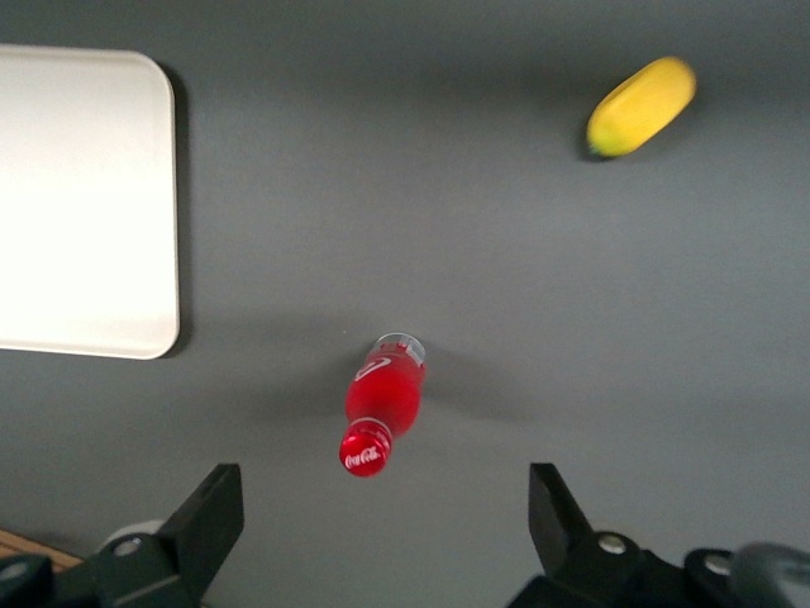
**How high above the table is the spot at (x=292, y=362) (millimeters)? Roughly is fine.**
0 millimetres

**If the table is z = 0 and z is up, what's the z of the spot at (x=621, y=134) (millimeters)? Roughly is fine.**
40 millimetres

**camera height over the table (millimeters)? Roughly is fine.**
430 millimetres

